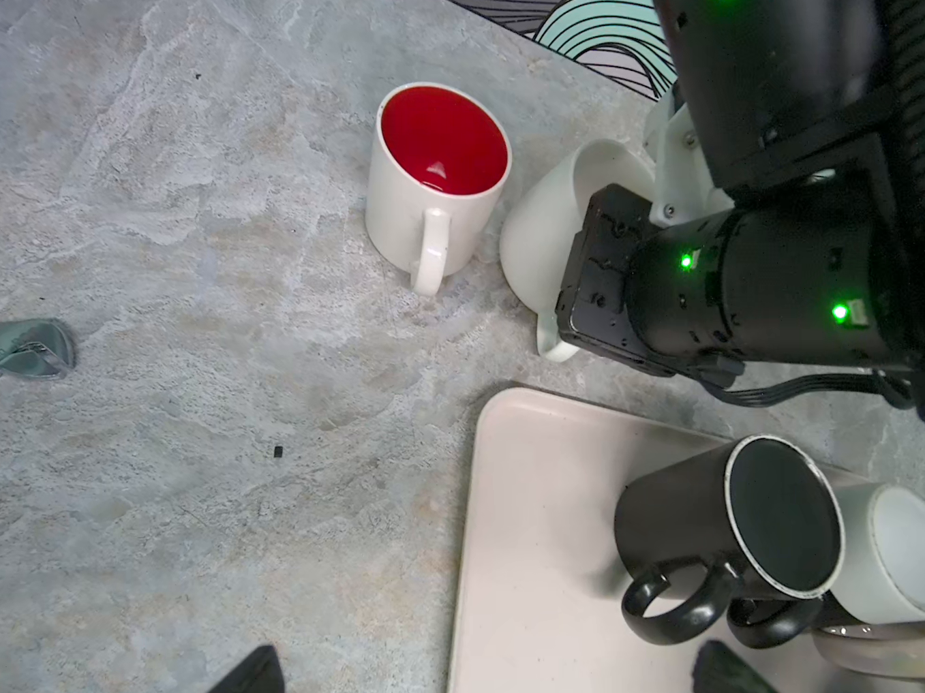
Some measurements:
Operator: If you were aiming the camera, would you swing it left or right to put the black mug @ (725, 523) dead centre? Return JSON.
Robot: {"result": "right"}
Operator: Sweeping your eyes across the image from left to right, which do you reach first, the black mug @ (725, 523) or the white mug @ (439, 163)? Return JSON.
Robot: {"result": "the white mug"}
